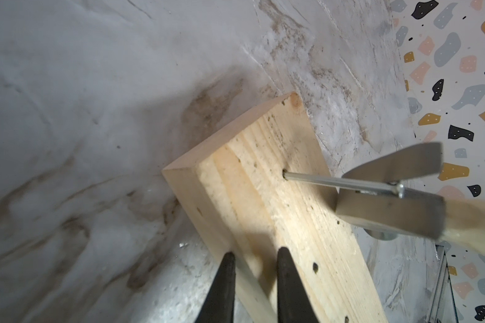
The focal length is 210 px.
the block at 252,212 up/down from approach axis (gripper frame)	up 2.5 cm
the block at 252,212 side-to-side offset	right 0.2 cm
